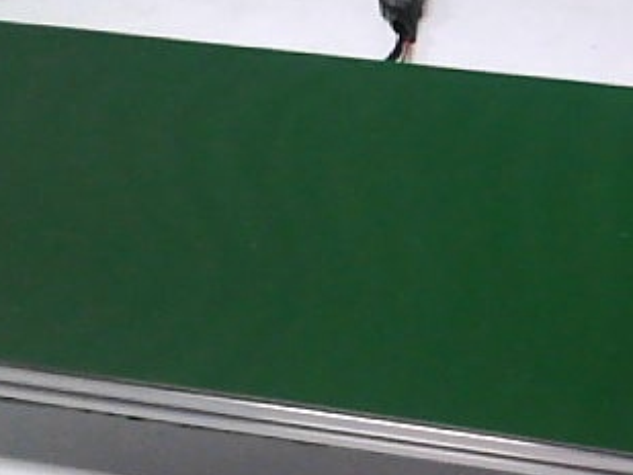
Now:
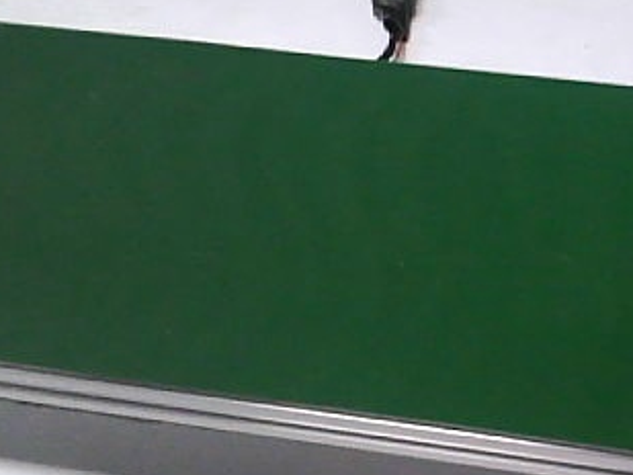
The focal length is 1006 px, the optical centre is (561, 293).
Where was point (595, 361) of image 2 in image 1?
[601, 363]
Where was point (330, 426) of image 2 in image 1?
[331, 427]
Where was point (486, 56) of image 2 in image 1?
[493, 57]
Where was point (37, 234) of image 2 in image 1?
[44, 233]
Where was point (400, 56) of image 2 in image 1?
[407, 56]
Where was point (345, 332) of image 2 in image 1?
[351, 333]
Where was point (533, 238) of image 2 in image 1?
[540, 239]
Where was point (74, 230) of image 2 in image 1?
[81, 229]
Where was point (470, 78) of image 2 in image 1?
[477, 79]
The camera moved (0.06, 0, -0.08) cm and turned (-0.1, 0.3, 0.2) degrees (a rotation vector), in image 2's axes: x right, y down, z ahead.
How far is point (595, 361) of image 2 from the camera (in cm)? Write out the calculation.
Same point in image 1: (601, 363)
Lens distortion: small
Corrected for the turn = (601, 363) rotated by (0.1, -0.3, -0.2) degrees = (596, 361)
Shift in x = 596 − 595 = 1 px, too small to triangulate
Estimated depth ≈ 30.1 cm
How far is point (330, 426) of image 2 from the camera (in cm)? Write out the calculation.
Same point in image 1: (331, 427)
Lens distortion: small
Corrected for the turn = (331, 427) rotated by (0.1, -0.3, -0.2) degrees = (326, 426)
Shift in x = 326 − 330 = -4 px, too small to triangulate
Estimated depth ≈ 29.7 cm
